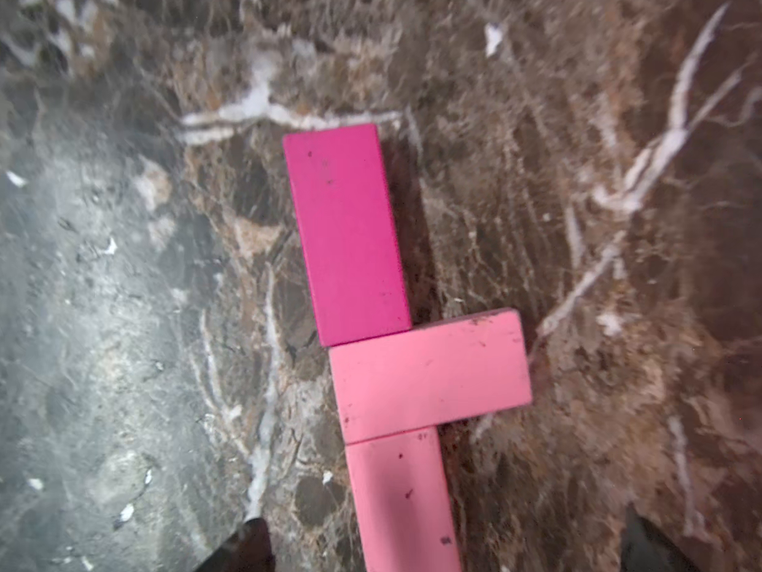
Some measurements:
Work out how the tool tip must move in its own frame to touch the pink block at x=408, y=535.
left: 0.5 inches / down: 1.3 inches / forward: 1.0 inches

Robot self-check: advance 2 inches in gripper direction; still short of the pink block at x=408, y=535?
no

